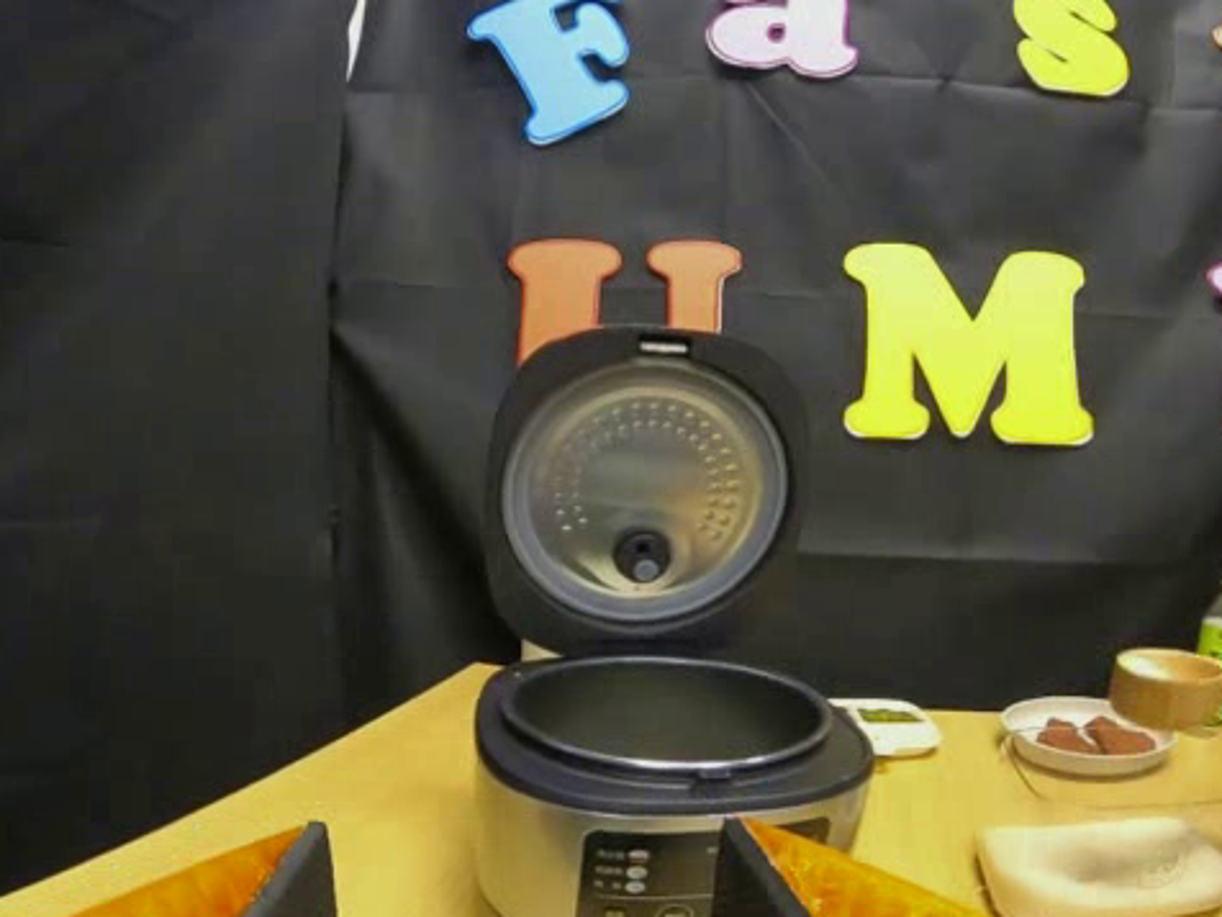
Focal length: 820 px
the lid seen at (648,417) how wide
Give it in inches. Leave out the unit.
7.7
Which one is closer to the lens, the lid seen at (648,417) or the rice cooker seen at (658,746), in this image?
rice cooker
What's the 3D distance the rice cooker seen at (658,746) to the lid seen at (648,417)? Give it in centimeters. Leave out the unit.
22.7
